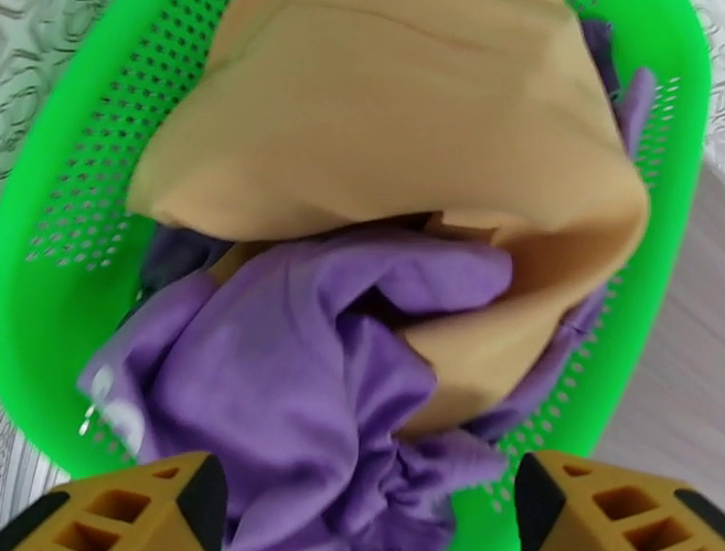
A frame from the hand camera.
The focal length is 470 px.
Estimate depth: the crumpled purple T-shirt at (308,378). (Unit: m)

The crumpled purple T-shirt at (308,378) sits about 0.134 m away.

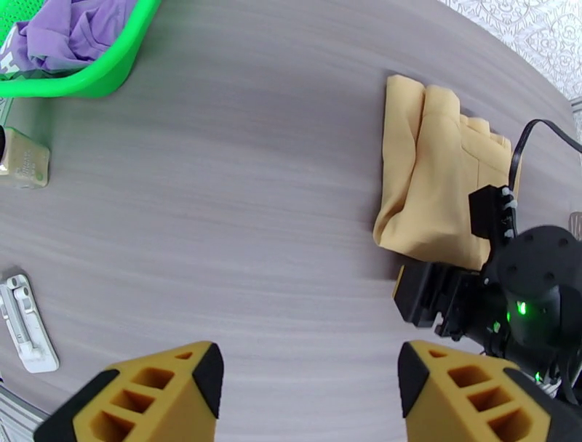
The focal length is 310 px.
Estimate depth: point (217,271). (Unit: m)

Point (217,271) sits about 0.274 m away.

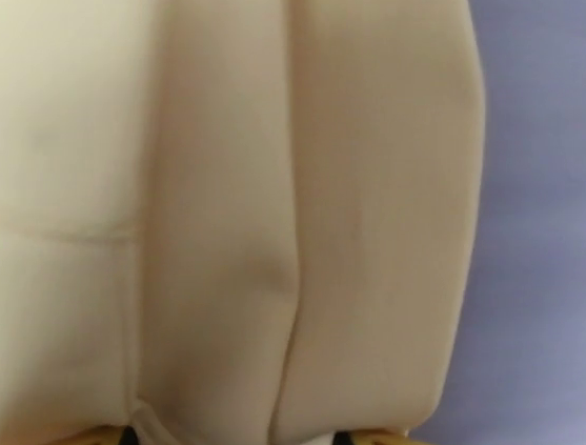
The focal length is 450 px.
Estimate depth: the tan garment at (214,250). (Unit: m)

The tan garment at (214,250) sits about 0.081 m away.

